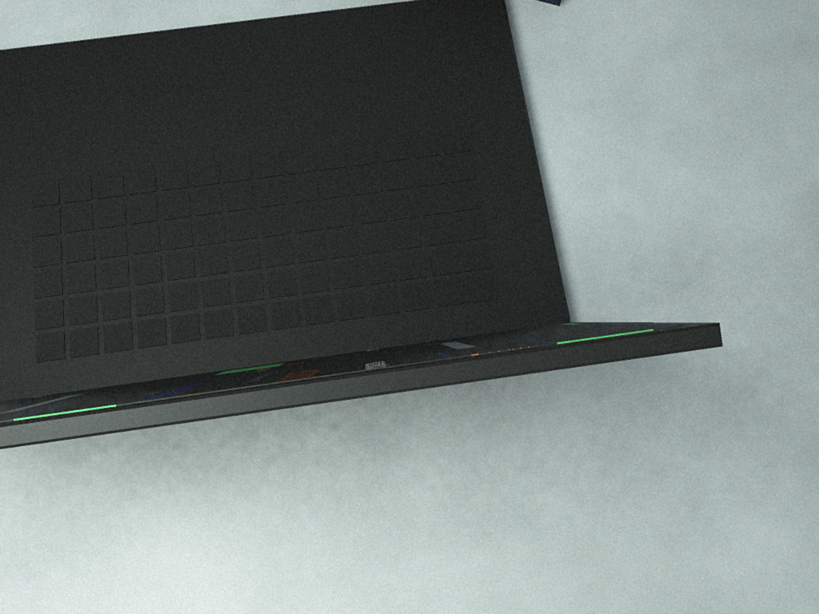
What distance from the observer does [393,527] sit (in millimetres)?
474

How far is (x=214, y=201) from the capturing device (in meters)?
0.513

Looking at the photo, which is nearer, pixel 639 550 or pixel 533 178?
pixel 639 550

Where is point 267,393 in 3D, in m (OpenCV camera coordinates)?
(-0.046, 0.028, 0.279)

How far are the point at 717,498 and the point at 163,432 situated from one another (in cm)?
31.2

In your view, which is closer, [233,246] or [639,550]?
[639,550]

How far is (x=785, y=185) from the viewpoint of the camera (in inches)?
21.02

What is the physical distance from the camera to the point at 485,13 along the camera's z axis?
553mm

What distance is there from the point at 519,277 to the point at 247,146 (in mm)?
182

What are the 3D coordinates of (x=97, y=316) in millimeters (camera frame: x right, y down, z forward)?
(-178, 6, 493)

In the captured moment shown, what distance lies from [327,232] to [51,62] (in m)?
0.208

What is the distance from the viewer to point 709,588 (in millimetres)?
466

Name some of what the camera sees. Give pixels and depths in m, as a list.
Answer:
- laptop [277, 221]: 0.510 m

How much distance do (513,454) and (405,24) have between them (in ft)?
0.910

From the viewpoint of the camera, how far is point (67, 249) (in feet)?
1.653

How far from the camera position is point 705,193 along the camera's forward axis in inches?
20.94

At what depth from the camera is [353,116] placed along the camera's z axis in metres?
0.531
